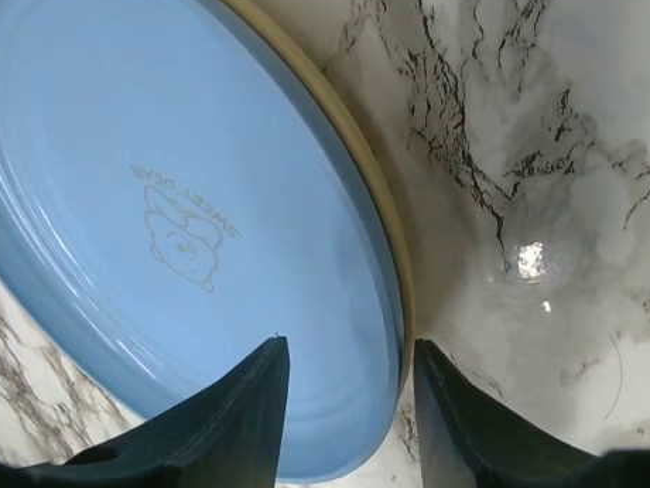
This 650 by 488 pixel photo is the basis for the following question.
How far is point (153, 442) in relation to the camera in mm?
81

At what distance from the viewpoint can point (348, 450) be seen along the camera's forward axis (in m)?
0.196

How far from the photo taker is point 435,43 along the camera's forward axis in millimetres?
139

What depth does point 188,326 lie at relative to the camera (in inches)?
9.05

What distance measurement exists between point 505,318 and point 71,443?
35.3cm

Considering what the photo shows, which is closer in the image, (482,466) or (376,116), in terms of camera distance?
(482,466)

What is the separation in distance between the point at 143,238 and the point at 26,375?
220 mm

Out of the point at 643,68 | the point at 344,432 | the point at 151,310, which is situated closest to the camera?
the point at 643,68

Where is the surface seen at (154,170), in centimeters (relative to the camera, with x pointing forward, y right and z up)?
(19.4, -5.7, 2.5)

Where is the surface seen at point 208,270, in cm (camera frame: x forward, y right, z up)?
(20.7, -4.2, -1.0)

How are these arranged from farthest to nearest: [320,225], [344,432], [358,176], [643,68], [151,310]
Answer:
[151,310]
[344,432]
[320,225]
[358,176]
[643,68]

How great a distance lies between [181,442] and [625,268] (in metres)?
0.121

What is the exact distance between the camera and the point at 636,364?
154 mm

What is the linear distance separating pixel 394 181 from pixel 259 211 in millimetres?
45

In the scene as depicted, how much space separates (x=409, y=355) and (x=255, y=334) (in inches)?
2.53

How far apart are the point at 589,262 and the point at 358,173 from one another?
68 mm

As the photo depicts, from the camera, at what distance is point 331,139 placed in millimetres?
139

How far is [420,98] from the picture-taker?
0.484ft

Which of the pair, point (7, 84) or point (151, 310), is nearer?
point (7, 84)

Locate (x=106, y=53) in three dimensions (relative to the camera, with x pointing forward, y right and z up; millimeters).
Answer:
(177, -66, 58)

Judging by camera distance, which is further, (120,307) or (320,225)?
(120,307)

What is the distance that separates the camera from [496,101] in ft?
0.453

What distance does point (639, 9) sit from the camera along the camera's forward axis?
11.4 cm
